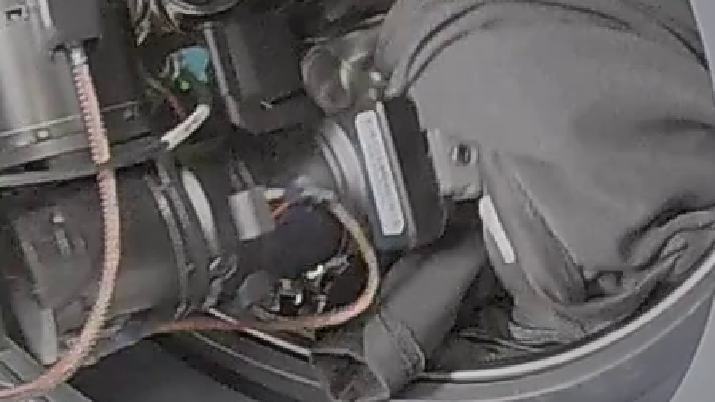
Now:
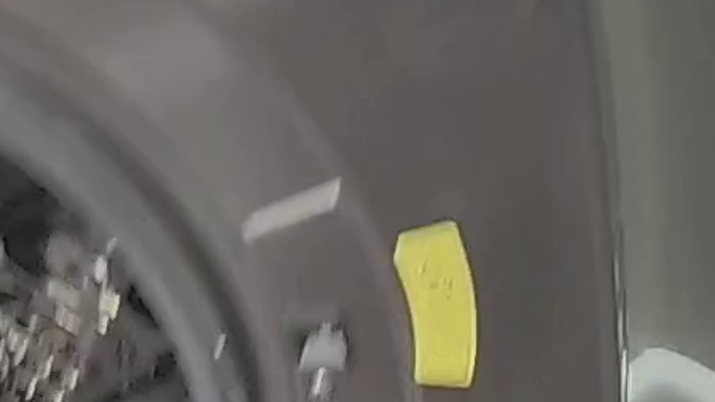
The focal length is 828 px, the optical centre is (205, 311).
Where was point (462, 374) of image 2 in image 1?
out of view
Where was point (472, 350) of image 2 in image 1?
out of view
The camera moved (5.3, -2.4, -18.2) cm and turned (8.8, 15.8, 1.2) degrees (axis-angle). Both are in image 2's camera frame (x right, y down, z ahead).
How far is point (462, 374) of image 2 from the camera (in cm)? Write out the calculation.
Same point in image 1: out of view, so can't triangulate
Estimated depth: about 26.7 cm
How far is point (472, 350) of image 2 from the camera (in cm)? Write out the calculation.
Same point in image 1: out of view, so can't triangulate
Estimated depth: about 26.0 cm
